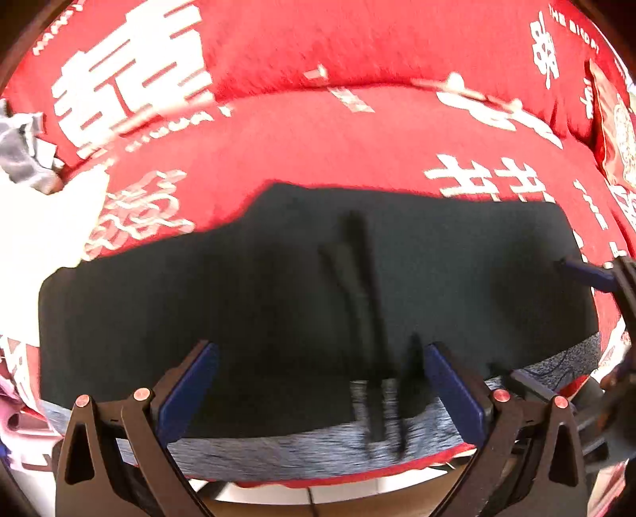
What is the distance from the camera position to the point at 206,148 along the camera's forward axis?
28.3 cm

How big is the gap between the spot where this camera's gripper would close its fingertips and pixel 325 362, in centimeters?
2.0

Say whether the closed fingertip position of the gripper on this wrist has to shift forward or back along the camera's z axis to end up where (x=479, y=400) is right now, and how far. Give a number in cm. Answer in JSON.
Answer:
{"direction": "back", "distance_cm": 7.1}

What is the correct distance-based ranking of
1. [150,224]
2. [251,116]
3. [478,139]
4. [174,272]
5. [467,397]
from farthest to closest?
[251,116] > [478,139] > [150,224] > [174,272] > [467,397]

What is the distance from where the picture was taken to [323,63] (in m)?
0.285

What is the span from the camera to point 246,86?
31.0 centimetres

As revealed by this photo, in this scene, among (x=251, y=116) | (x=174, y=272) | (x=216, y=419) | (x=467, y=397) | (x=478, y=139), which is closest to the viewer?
(x=467, y=397)

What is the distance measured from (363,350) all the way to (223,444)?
11.1cm

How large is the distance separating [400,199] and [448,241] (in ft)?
0.154

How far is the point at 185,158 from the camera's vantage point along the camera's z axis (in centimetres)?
26.9

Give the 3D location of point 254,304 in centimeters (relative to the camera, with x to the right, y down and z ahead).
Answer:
(-4.2, 2.1, 15.1)

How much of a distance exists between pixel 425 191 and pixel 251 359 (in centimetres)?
19.4

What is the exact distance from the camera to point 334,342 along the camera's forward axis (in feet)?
0.458

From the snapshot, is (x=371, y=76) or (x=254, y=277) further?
(x=371, y=76)

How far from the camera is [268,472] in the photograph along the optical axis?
114 mm

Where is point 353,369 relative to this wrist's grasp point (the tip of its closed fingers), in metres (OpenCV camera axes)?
(0.020, 0.022, 0.004)

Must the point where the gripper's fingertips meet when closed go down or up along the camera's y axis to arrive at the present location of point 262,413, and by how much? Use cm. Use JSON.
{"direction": "down", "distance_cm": 5.1}

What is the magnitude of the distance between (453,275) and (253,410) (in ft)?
0.511

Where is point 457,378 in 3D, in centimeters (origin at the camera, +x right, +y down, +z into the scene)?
(5.1, 4.0, 7.5)

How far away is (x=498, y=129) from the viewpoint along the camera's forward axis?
271 millimetres

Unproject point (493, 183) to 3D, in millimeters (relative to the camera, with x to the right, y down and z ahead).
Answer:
(186, -94, 202)

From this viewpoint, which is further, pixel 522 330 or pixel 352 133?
pixel 352 133

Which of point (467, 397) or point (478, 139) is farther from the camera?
point (478, 139)

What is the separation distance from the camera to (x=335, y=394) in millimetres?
130

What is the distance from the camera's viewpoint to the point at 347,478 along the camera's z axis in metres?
0.113

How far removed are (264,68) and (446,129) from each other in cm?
29.1

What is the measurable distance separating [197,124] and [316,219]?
0.992ft
